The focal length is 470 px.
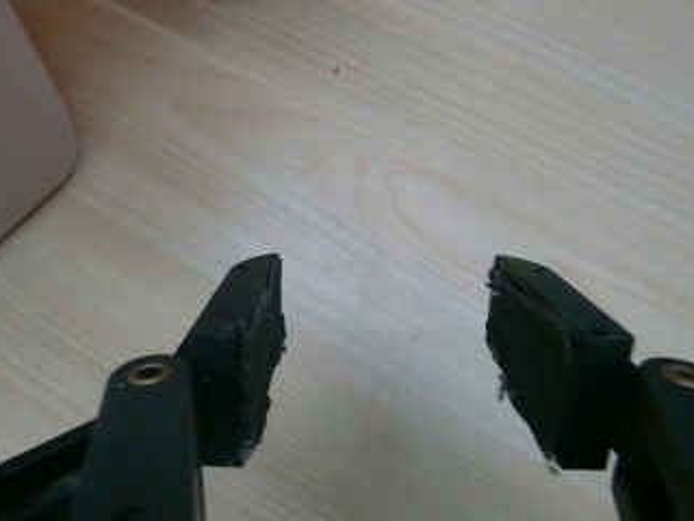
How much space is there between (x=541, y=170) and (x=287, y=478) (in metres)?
0.15

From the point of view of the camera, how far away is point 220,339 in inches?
2.81

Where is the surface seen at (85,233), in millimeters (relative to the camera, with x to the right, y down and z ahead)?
(-87, -9, 156)

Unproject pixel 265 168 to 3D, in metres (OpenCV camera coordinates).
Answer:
(-0.030, -0.035, 0.176)

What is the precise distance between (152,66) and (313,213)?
0.306 feet

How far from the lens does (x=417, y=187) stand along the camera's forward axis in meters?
0.18

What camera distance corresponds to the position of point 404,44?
0.21 m

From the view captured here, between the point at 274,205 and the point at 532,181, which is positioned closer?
the point at 274,205

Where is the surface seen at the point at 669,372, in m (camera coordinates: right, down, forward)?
(0.045, 0.016, 0.066)

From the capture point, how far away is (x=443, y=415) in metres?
0.15

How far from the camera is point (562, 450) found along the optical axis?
0.237 ft

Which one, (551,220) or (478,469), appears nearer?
(478,469)

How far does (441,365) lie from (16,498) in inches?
4.68

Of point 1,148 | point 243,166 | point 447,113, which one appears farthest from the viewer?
point 447,113

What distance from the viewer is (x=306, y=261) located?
162 millimetres

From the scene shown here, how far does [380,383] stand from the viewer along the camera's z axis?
148mm

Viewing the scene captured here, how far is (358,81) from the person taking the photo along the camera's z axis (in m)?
0.20

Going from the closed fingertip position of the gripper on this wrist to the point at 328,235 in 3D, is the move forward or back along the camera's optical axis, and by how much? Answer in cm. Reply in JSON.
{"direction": "forward", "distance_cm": 5.5}

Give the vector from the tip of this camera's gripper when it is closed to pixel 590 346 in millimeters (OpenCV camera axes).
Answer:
(27, 6, -45)

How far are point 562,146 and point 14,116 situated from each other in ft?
0.65

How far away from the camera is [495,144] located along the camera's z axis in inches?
7.73

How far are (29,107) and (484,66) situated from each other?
18.1 centimetres

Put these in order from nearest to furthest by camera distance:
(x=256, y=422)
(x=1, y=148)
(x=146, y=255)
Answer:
1. (x=256, y=422)
2. (x=1, y=148)
3. (x=146, y=255)

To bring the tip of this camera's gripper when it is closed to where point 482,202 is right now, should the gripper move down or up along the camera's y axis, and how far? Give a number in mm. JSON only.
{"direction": "up", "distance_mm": 29}

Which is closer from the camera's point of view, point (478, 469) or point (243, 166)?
point (478, 469)

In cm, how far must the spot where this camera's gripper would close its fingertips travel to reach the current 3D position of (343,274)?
5.0

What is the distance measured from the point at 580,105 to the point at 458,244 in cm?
10.0
